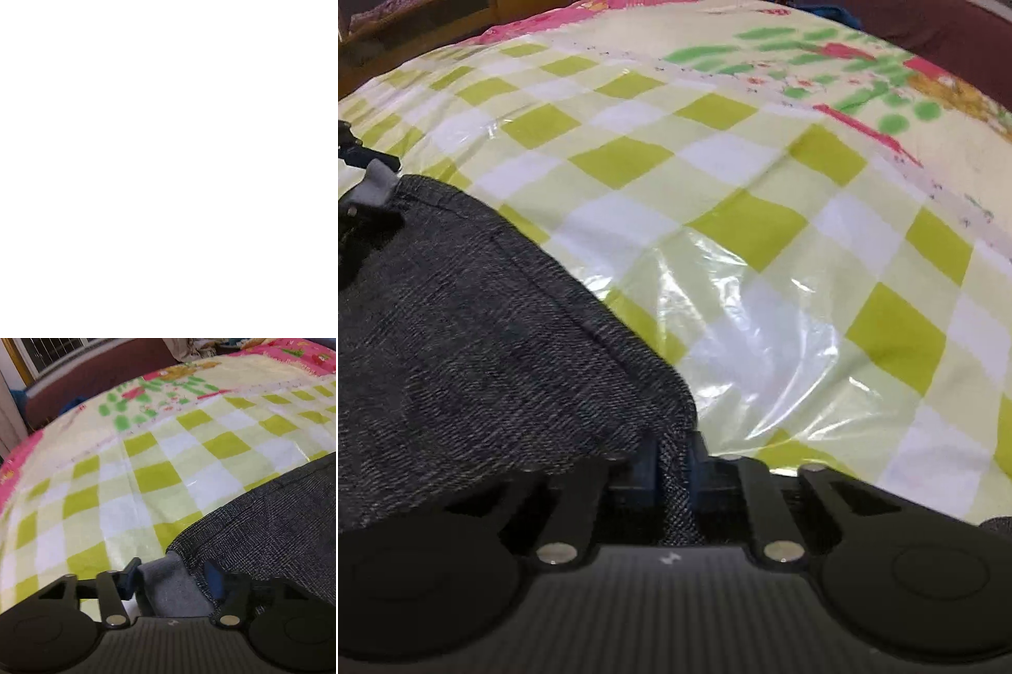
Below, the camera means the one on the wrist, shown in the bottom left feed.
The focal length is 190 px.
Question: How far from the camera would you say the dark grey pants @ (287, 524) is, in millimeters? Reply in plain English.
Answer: The z-distance from the camera to the dark grey pants @ (287, 524) is 149 millimeters.

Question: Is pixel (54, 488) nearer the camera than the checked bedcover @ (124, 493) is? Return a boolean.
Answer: false

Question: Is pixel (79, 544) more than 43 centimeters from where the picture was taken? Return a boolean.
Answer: false

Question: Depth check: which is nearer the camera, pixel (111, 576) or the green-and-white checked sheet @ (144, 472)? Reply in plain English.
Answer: Between pixel (111, 576) and the green-and-white checked sheet @ (144, 472), the lens is nearest to pixel (111, 576).

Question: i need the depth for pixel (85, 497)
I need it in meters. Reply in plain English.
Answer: The camera sees pixel (85, 497) at a depth of 0.256 meters.

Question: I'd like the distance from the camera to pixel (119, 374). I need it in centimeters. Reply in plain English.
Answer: From where the picture was taken, pixel (119, 374) is about 145.7 centimeters away.

